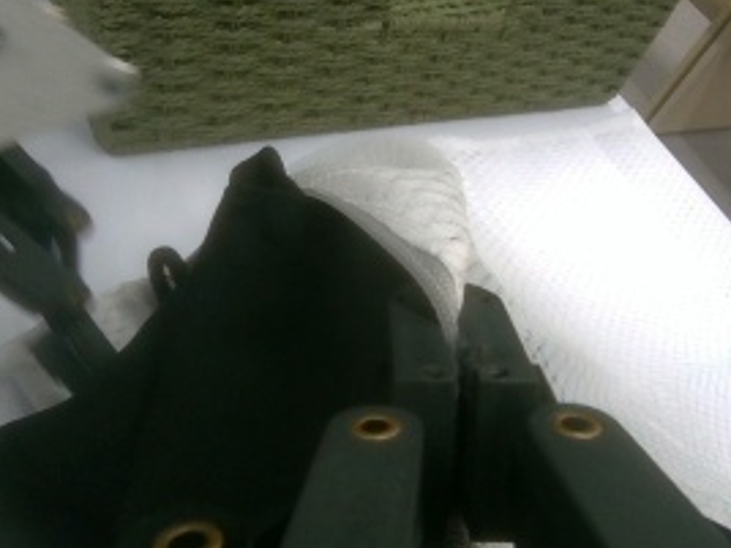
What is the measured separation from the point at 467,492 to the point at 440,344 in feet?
0.07

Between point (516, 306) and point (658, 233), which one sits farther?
point (658, 233)

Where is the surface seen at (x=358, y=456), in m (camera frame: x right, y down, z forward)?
(-0.001, 0.020, 0.065)

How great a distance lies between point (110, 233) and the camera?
282 mm

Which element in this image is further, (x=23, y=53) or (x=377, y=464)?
(x=23, y=53)

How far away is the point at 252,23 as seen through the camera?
290 millimetres

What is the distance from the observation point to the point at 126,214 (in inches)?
11.48

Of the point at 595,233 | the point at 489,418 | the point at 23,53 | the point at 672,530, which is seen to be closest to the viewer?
the point at 672,530

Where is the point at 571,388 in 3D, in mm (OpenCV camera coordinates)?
(105, 58, 297)

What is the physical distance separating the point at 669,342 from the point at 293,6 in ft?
0.90

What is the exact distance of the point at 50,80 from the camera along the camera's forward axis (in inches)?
4.13

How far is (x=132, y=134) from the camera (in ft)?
1.00

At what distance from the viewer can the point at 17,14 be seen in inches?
4.02

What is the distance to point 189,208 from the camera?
0.992 ft

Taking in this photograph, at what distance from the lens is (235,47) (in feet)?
0.97

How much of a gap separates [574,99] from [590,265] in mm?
156

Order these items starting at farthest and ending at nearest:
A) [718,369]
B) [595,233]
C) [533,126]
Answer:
[533,126] → [595,233] → [718,369]

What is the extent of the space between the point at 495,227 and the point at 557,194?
0.207ft

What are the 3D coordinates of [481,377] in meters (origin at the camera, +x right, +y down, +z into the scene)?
(0.016, 0.014, 0.079)

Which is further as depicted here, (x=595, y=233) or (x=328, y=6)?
(x=595, y=233)

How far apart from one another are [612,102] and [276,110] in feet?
0.93

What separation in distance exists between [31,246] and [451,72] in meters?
0.28

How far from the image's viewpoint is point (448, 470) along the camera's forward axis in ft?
0.26
